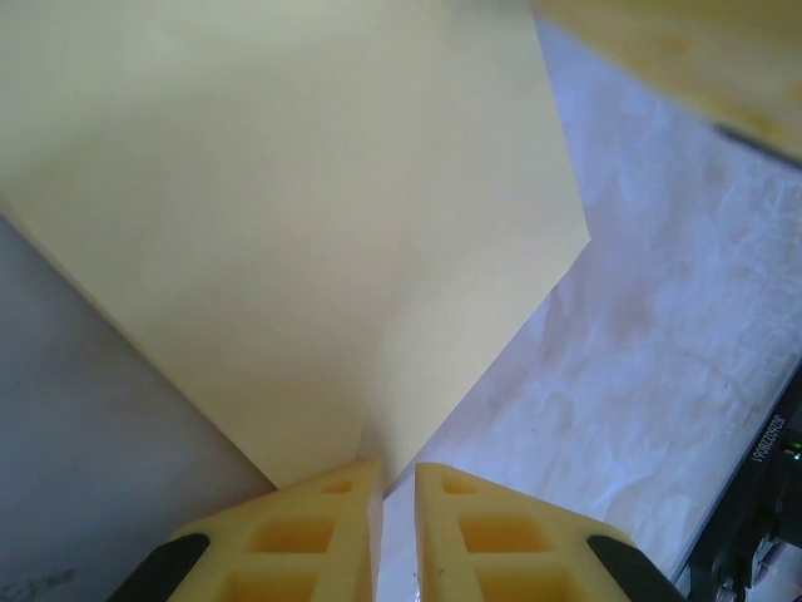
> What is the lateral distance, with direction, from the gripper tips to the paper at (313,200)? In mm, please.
13 millimetres left or so.
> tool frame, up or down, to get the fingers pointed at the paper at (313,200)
It's up.
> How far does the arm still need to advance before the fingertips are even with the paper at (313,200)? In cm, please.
Still 0.5 centimetres.
